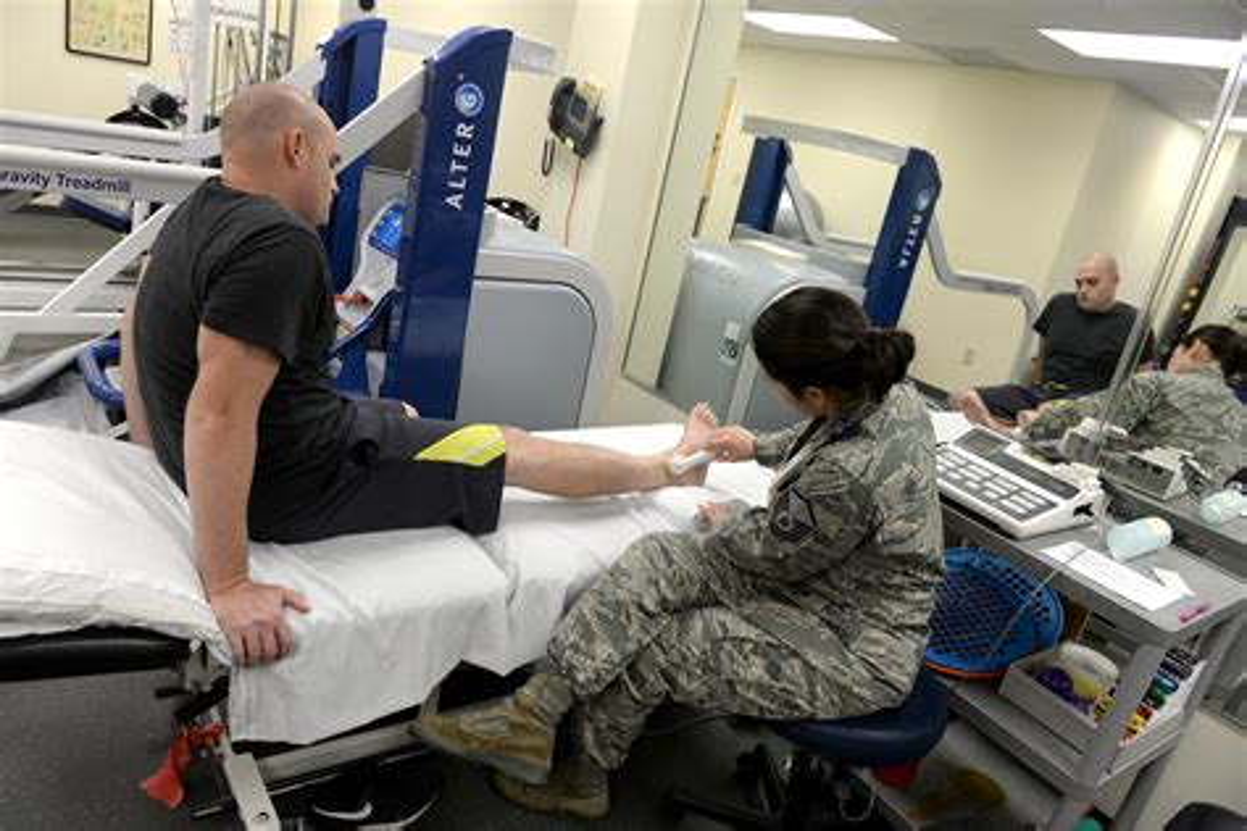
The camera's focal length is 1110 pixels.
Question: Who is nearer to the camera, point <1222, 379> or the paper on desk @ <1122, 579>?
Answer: the paper on desk @ <1122, 579>

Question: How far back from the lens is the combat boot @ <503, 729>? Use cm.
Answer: 213.0 centimeters

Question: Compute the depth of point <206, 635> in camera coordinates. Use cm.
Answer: 176.2 centimeters

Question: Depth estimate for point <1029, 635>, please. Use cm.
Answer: 246.6 centimeters

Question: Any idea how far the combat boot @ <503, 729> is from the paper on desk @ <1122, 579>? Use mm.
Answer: 1244 millimeters

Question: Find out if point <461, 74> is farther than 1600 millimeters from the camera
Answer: yes

